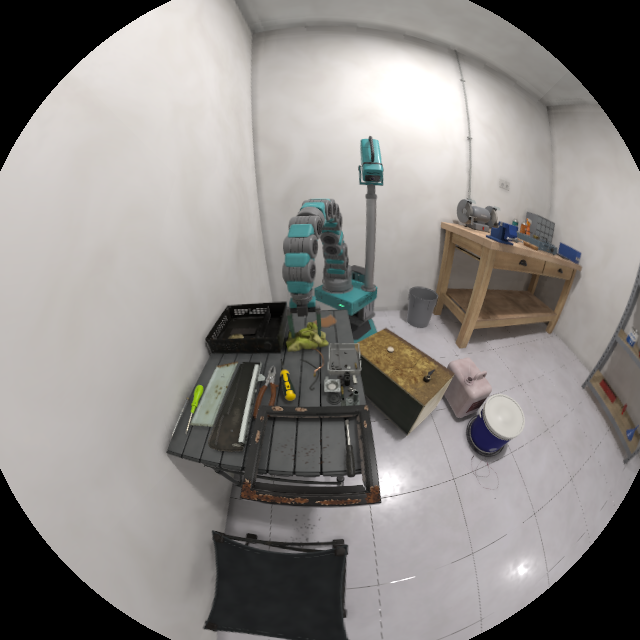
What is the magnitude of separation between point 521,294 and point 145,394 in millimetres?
2877

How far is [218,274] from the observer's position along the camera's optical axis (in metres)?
0.812

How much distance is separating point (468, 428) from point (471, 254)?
1.158 meters

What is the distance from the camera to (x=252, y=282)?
1263 mm

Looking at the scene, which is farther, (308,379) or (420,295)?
(420,295)

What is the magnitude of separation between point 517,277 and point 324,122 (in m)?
2.394

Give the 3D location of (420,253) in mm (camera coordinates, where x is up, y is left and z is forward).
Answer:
(540, -816, 1538)

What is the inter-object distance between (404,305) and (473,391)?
3.670 ft

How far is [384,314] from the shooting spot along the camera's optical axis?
1.790 m

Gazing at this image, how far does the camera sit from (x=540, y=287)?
4.949 feet

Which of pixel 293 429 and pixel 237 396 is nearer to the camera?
pixel 293 429

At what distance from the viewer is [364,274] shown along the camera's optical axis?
1.258m

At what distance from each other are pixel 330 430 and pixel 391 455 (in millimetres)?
570

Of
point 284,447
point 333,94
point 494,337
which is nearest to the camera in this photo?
point 284,447

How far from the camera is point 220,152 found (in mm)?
685

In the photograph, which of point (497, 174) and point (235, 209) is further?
point (497, 174)

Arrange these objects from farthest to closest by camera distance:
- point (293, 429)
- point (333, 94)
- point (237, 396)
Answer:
point (333, 94), point (237, 396), point (293, 429)

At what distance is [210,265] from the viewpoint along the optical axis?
0.741m

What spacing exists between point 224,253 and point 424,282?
5.151ft

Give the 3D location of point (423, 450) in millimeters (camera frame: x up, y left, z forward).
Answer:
(-615, -488, 788)

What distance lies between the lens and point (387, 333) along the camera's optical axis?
3.680 feet

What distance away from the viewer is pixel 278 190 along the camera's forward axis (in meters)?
1.286

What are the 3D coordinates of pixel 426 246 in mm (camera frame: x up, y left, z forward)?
(595, -862, 1503)
